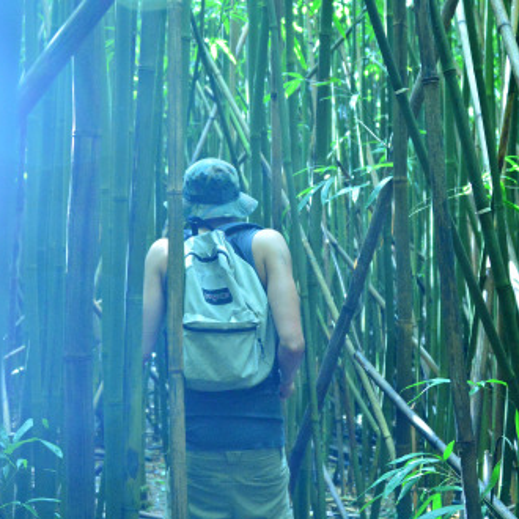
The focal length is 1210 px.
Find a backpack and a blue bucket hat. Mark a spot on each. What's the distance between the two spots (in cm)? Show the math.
Backpack: pixel (224, 316), depth ≈ 328.3 cm
Blue bucket hat: pixel (214, 192), depth ≈ 345.2 cm
Gap across the image ≈ 34.7 cm
Depth gap = 345.2 − 328.3 = 16.9 cm
Straight-line distance = √(gap across the image² + depth gap²) = √(34.7² + 16.9²) = 38.6 cm
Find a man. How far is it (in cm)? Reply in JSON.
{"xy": [244, 414], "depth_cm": 337.8}
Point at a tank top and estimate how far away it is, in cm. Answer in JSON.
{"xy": [236, 404], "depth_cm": 337.6}
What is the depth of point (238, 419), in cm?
337.8
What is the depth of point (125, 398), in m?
2.602
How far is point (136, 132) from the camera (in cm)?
262.1
